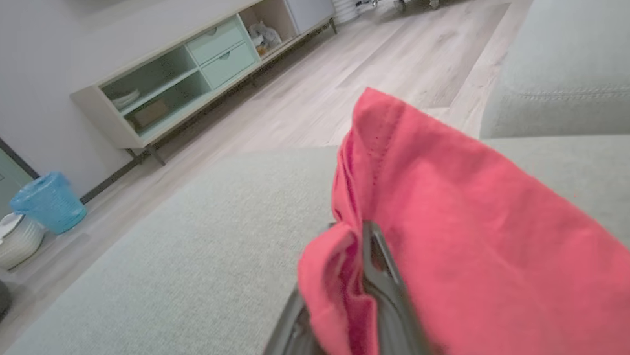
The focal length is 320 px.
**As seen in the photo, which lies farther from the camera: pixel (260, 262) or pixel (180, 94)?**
pixel (180, 94)

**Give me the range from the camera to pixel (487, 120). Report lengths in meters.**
0.48

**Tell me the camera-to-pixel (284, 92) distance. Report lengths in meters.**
2.09

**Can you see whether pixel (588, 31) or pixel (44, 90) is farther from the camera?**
pixel (44, 90)

